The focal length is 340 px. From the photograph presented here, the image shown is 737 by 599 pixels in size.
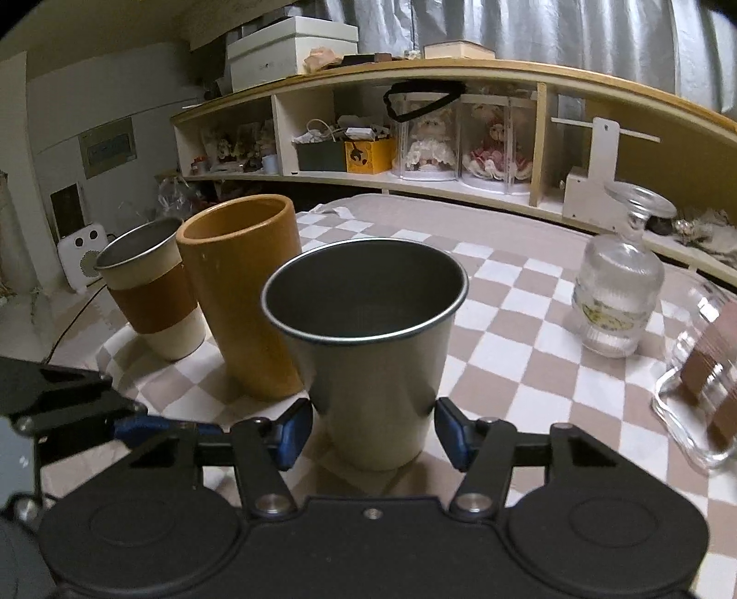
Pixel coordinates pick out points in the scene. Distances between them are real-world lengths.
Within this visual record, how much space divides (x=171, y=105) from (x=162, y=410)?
7.714 feet

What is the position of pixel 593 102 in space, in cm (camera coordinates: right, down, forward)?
(51.1, -51.2, 56.3)

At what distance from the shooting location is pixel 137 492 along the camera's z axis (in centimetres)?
5.0

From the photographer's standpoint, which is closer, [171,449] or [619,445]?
[171,449]

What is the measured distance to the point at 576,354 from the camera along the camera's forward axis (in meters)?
0.232

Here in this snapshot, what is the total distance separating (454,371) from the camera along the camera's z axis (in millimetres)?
231

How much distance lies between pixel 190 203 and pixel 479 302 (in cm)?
126.3

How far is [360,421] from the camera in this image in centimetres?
12.2

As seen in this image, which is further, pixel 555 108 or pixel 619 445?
pixel 555 108

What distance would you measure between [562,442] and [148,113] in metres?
2.479

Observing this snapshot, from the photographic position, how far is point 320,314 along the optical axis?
0.497 feet

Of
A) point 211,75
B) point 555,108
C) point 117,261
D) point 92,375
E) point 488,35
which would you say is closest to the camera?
point 92,375

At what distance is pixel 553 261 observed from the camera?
394mm

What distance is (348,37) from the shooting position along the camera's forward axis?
2.455ft

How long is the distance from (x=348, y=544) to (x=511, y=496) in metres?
0.142

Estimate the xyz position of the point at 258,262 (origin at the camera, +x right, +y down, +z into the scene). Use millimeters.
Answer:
(-59, -29, 165)

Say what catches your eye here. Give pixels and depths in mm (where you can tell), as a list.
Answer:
- steel cup (368, 341)
- wooden shelf (460, 184): 715 mm
- orange tumbler (243, 295): 170 mm
- checkered tablecloth (520, 341): 250 mm
- glass decanter (617, 295)
- brown sleeve (152, 295): 213 mm

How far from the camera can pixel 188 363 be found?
0.833 feet
